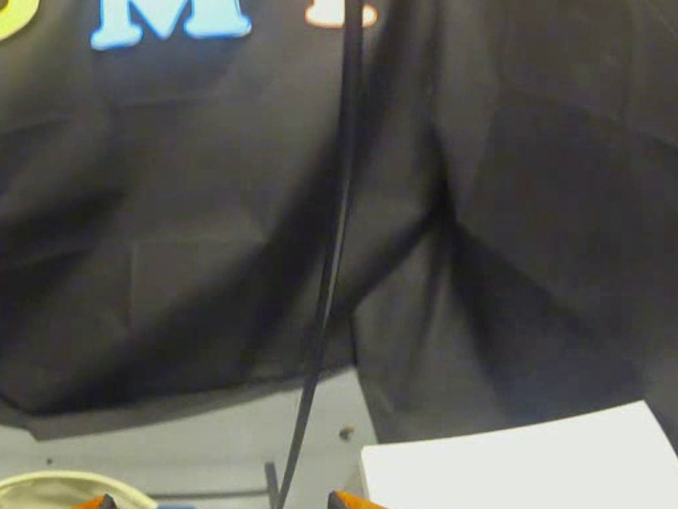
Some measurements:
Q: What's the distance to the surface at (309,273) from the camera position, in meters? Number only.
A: 1.09
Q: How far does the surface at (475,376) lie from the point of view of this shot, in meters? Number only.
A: 1.01
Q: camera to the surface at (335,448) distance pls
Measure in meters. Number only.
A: 1.04
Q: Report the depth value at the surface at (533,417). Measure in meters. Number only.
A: 0.78
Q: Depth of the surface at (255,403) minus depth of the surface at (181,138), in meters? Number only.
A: 0.30
